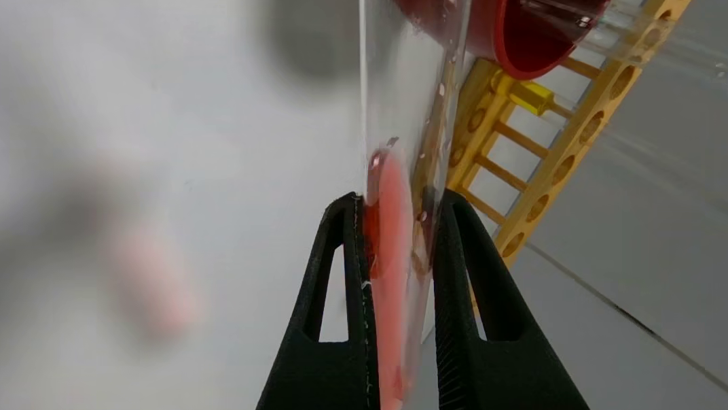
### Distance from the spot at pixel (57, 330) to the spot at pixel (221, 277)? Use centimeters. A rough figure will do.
About 8 centimeters

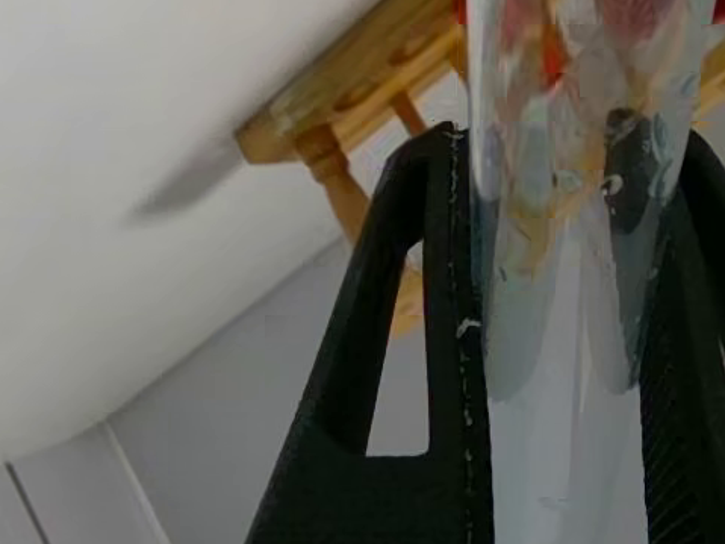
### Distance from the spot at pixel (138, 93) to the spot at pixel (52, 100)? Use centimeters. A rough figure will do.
About 3 centimeters

